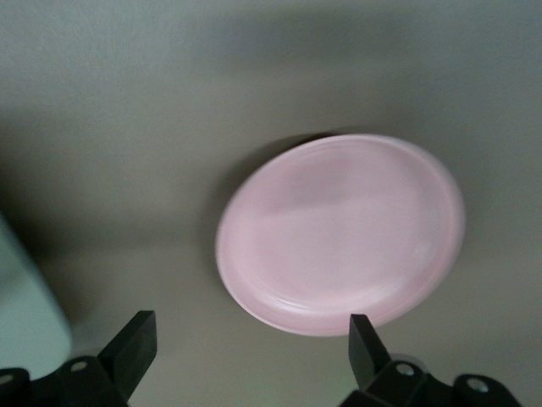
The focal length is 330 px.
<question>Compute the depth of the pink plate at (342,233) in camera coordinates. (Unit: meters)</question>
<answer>0.290 meters</answer>
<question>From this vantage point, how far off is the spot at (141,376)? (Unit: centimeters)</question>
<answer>13.7 centimeters</answer>
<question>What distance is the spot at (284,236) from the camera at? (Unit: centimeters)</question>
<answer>28.6 centimeters</answer>
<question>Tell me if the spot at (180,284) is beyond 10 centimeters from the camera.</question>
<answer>yes</answer>
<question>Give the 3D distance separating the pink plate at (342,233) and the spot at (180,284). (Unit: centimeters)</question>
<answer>15.6 centimeters</answer>
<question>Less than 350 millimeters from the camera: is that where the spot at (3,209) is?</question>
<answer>yes</answer>
